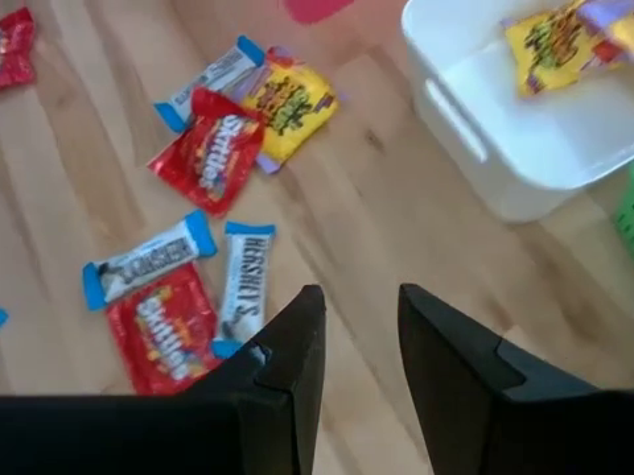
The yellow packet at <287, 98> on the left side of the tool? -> yes
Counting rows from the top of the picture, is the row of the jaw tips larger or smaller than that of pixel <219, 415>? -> The row number is smaller for the jaw tips.
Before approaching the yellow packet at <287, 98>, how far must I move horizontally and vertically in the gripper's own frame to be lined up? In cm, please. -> The alignment correction needed for the yellow packet at <287, 98> in the gripper's own frame is 4.2 centimeters to the left and 4.0 centimeters up.
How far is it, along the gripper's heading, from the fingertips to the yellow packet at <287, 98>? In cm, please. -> The forward offset of the yellow packet at <287, 98> from the gripper's fingertips along the gripper's axis is 22.4 centimeters.
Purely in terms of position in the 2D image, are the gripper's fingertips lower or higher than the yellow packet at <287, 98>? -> In the 2D image, the gripper's fingertips appear lower than the yellow packet at <287, 98>.
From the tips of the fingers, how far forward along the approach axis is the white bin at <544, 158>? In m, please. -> Only counting the approach direction, the white bin at <544, 158> is forward of the fingertip plane by 0.179 meters.
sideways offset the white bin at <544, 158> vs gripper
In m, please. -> Seen from the wrist camera, the white bin at <544, 158> is offset from the fingertips by 0.128 meters to the right.
